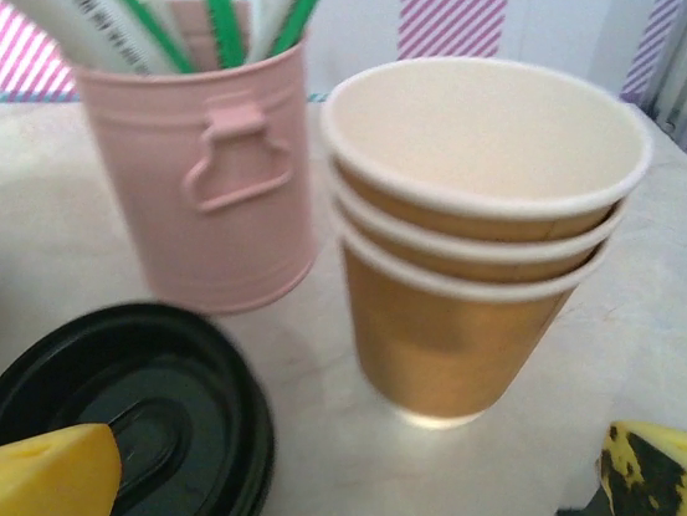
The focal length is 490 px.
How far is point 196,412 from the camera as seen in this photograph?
0.532ft

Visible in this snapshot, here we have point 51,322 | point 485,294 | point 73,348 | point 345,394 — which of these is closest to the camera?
point 485,294

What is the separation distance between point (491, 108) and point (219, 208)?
10.9cm

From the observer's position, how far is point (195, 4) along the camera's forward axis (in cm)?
22.4

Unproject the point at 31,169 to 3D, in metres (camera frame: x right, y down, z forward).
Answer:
(-0.209, -0.059, 0.329)

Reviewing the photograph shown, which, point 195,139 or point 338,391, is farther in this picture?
point 338,391

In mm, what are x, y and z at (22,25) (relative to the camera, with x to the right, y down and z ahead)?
(-262, -190, 403)

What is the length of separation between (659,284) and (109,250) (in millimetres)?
296

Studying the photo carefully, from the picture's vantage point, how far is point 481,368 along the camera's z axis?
15.6 centimetres

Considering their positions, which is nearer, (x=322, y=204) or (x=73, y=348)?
(x=73, y=348)

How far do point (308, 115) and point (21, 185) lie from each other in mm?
206

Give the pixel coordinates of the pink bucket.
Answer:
(209, 202)

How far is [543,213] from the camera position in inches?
4.11

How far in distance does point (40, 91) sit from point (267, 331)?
362mm

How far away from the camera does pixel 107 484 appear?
3.54 inches

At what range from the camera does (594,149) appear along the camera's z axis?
0.14m

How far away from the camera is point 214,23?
0.22 m

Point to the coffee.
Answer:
[147, 399]

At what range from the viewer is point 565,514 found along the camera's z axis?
166 millimetres
